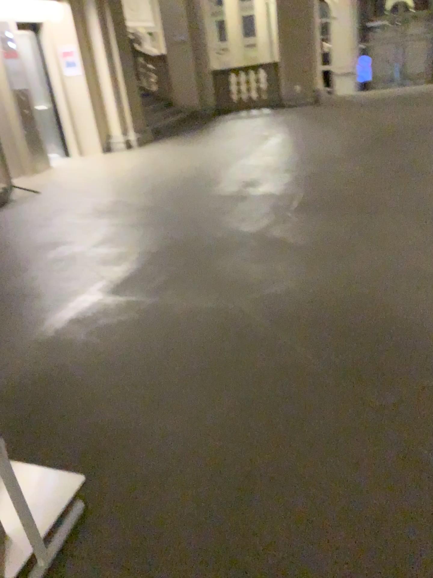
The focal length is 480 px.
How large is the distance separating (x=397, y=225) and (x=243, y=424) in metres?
2.32

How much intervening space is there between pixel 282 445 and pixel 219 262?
1.81 metres

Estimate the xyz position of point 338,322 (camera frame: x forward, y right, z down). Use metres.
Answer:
(2.43, 0.62, 0.20)

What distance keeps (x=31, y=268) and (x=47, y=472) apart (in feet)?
8.13

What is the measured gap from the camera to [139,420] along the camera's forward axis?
1.96 m

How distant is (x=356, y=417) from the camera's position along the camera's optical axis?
1807 mm

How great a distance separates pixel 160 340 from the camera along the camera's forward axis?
2.51 meters

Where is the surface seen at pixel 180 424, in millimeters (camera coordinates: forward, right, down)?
(1900, -138, 556)

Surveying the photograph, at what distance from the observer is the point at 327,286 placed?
281 centimetres

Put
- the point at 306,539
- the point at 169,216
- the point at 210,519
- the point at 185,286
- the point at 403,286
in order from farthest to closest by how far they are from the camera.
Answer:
1. the point at 169,216
2. the point at 185,286
3. the point at 403,286
4. the point at 210,519
5. the point at 306,539

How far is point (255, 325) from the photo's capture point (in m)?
2.52

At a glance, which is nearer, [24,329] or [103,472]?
[103,472]

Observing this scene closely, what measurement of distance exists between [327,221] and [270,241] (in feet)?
1.87

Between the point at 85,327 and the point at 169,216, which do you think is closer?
the point at 85,327

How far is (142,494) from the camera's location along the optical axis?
5.30 ft

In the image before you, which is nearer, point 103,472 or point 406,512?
point 406,512

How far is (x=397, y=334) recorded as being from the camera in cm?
227

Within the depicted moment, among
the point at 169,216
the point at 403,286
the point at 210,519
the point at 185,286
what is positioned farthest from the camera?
the point at 169,216

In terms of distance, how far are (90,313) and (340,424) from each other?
1684 millimetres

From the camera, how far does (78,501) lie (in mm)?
1620

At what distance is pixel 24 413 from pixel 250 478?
106 cm

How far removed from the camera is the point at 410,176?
15.7 feet

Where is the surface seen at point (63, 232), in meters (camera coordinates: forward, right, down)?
(4.57, -1.44, -0.47)
